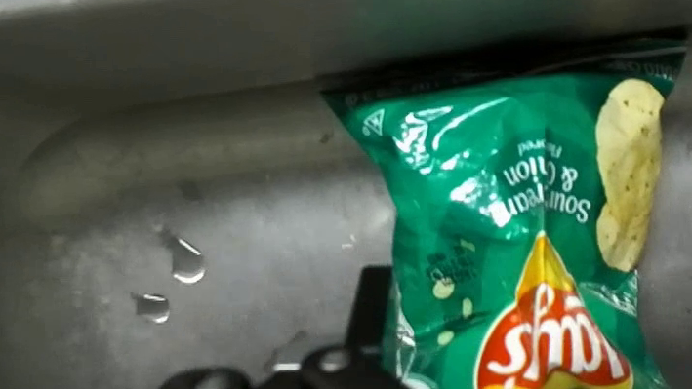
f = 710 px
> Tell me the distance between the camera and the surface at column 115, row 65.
about 21.3 cm
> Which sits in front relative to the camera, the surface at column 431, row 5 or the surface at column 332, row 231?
the surface at column 431, row 5
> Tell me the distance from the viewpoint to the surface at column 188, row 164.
about 27.8 cm
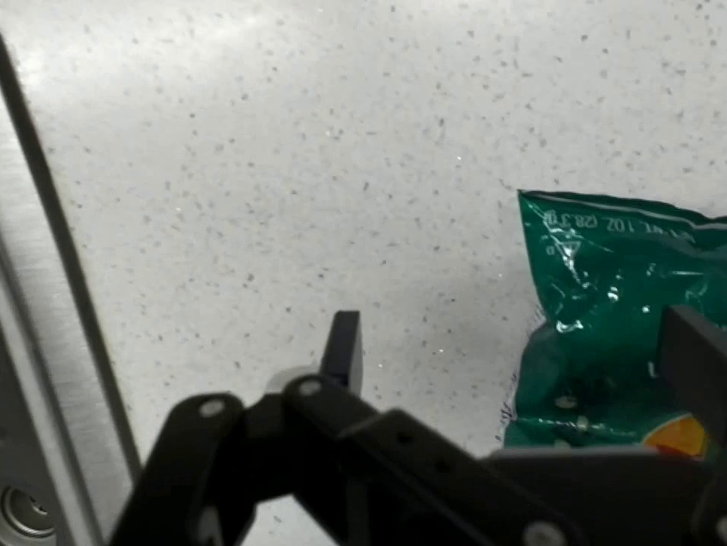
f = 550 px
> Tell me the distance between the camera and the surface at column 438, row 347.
about 24.3 cm
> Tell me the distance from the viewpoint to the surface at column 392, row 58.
about 21.7 cm
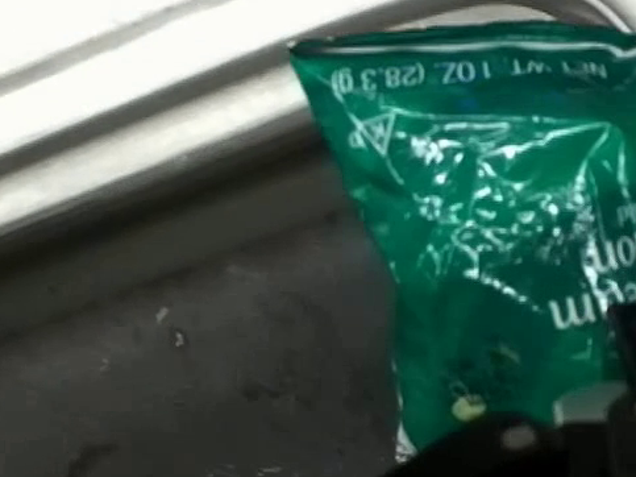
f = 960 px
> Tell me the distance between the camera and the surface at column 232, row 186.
about 40.8 cm
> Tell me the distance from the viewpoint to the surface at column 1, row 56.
about 30.7 cm
